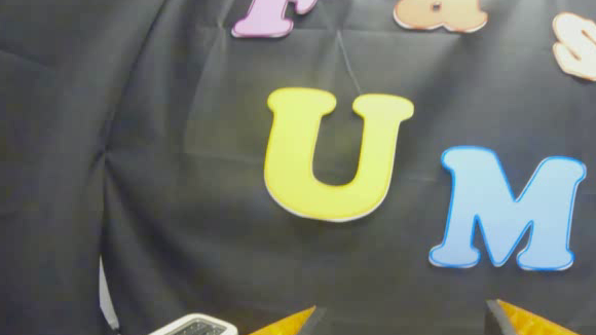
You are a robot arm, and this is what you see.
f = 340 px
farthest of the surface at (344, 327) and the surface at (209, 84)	the surface at (209, 84)
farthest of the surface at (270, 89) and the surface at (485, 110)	the surface at (270, 89)
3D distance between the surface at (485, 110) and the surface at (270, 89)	504 millimetres
